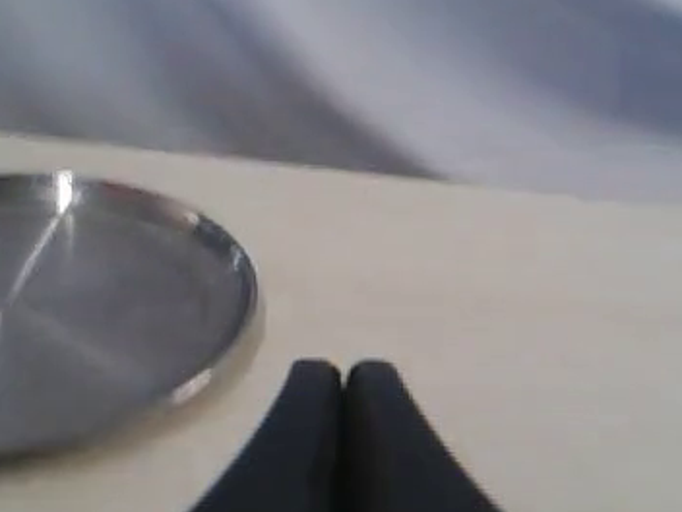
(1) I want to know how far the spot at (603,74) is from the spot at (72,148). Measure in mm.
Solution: Somewhere around 659 mm.
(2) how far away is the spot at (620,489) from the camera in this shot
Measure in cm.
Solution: About 44.3 cm.
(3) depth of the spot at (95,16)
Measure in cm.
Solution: 109.7 cm.
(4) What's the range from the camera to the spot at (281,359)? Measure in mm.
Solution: It's about 499 mm away.
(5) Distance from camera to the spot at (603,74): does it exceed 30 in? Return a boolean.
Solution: true
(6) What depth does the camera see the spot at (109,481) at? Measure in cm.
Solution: That's 41.0 cm.
